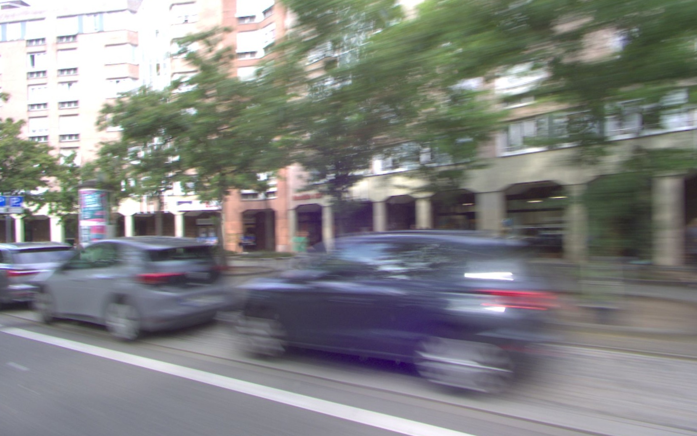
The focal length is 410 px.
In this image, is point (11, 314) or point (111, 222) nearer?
point (11, 314)

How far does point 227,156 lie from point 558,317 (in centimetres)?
1273

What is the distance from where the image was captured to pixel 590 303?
6.31 metres

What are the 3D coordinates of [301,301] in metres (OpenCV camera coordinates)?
(-0.54, 0.93, 4.76)

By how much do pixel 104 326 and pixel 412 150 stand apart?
11.5 meters

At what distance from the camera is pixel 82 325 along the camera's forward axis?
7.40 m

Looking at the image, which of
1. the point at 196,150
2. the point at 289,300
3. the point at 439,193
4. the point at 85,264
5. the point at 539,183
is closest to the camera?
the point at 289,300

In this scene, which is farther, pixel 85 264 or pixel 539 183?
pixel 539 183

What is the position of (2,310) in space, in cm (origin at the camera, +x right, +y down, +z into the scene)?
(-769, 198, 928)

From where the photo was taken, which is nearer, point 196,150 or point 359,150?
point 359,150

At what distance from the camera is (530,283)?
372 cm

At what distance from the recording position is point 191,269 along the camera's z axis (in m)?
6.51

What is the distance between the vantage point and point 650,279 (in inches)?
419

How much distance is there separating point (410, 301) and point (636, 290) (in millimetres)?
8557

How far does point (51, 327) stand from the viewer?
7.39 meters

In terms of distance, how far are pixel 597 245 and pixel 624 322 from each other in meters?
1.49

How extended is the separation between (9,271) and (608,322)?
36.7 ft

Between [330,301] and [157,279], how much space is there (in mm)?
3175

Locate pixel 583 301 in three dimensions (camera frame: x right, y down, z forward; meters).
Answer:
(4.30, 1.47, 7.37)

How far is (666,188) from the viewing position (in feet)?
49.1

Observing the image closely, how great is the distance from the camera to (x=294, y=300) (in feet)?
15.8

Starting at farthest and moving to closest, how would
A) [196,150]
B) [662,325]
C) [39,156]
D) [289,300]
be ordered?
[39,156] → [196,150] → [662,325] → [289,300]

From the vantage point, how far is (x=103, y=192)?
21.4 meters
